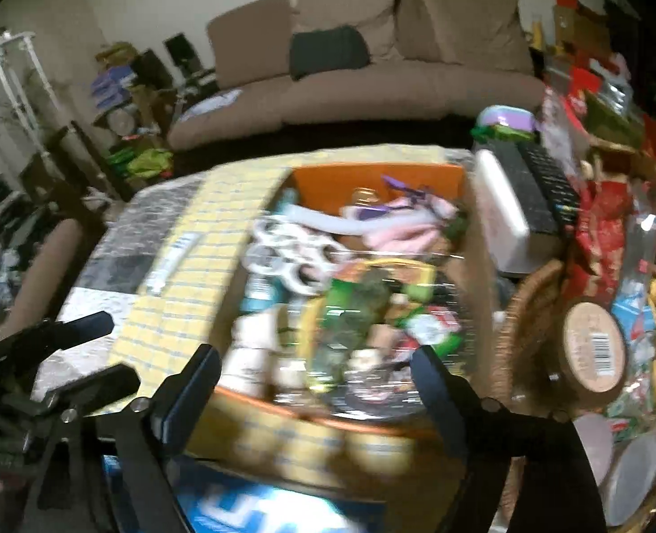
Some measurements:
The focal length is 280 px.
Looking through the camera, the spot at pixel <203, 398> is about 0.088 m away.
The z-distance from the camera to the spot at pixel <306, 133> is 0.973 m.
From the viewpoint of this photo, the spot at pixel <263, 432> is 0.251 m away.
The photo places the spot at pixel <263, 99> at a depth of 0.983 m.
